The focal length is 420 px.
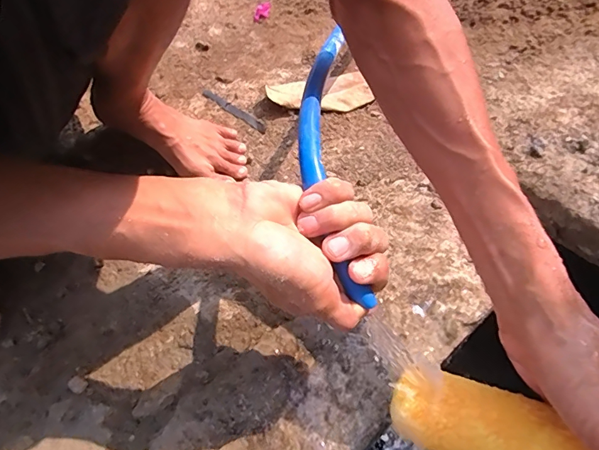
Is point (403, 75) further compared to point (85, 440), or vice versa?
point (85, 440)

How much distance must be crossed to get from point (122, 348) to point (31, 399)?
9.8 centimetres

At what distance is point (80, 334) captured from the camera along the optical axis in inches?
19.09

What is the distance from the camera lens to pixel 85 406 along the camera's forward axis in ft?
1.385

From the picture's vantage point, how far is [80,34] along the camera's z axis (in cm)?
29.3

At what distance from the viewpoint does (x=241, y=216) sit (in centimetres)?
27.0

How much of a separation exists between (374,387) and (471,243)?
16.7cm

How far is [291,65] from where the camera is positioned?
27.67 inches

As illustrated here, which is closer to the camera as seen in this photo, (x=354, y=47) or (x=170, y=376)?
(x=354, y=47)

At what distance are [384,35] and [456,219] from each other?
14.8cm

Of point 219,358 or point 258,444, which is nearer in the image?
point 258,444

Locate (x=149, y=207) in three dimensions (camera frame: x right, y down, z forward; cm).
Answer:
(-9.9, -1.2, 27.5)

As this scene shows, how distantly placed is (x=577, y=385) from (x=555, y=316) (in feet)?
0.122

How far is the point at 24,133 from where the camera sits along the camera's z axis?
1.322 ft

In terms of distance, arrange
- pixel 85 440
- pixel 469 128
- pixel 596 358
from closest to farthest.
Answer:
1. pixel 596 358
2. pixel 469 128
3. pixel 85 440

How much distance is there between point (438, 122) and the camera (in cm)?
29.8

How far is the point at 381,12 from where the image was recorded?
0.306 meters

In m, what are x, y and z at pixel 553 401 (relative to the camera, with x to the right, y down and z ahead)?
(0.146, 0.101, 0.254)

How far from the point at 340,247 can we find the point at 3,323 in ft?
1.468

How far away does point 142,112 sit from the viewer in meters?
0.541

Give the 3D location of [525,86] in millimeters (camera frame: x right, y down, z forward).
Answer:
(307, -189, 570)

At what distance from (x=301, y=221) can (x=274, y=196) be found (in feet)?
0.094

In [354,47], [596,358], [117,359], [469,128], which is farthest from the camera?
[117,359]
